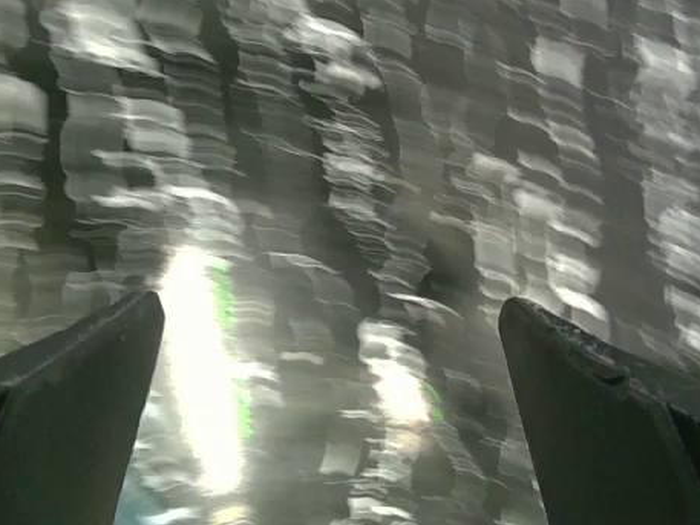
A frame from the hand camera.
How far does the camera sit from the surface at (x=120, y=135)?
30.3 centimetres
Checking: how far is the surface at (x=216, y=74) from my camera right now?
32.6 centimetres
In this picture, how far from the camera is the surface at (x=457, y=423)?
42.0 centimetres
